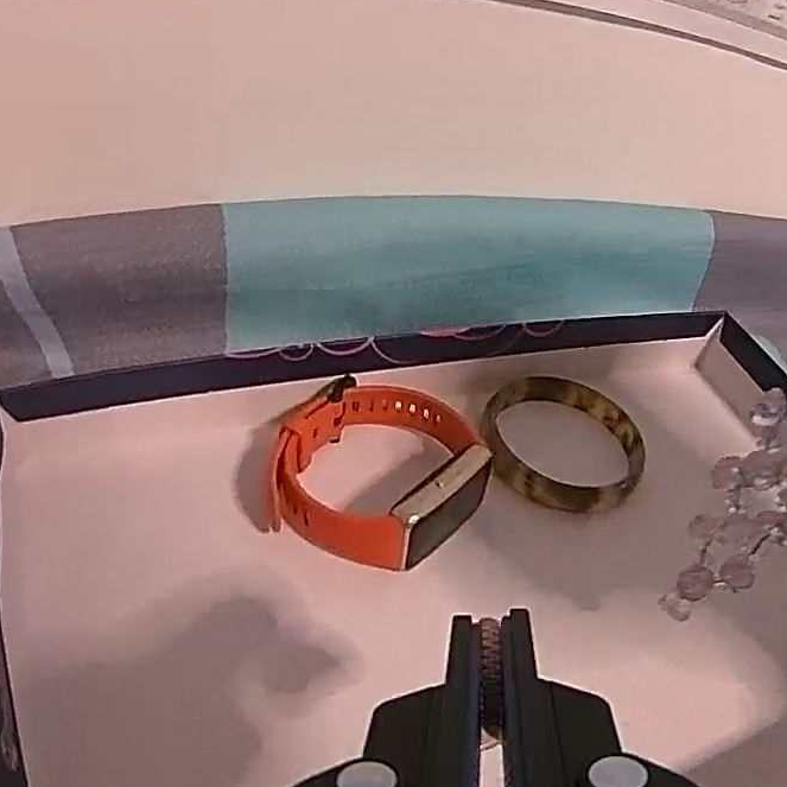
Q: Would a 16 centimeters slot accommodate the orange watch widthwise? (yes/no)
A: yes
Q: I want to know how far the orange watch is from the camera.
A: about 20.8 centimeters
